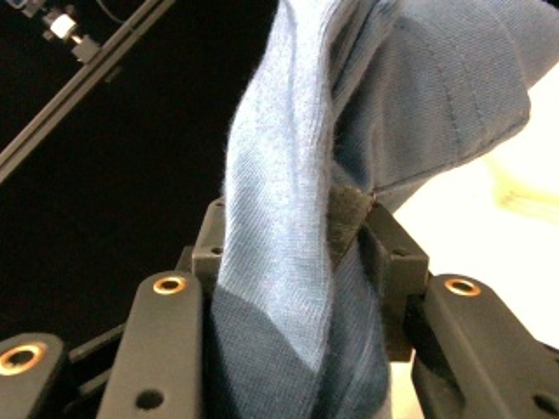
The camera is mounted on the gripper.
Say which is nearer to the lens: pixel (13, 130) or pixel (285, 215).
pixel (285, 215)
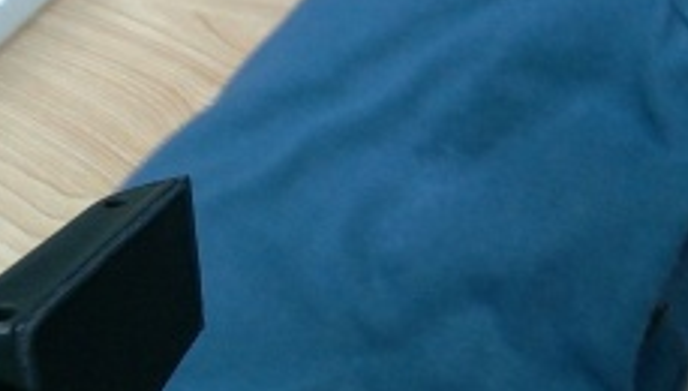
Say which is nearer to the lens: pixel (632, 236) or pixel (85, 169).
pixel (632, 236)
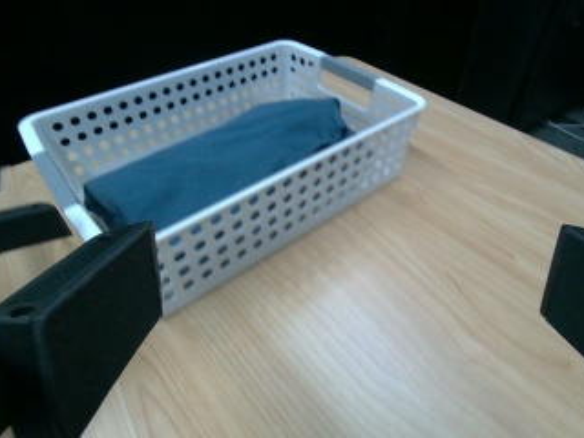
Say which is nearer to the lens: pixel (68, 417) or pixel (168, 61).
pixel (68, 417)
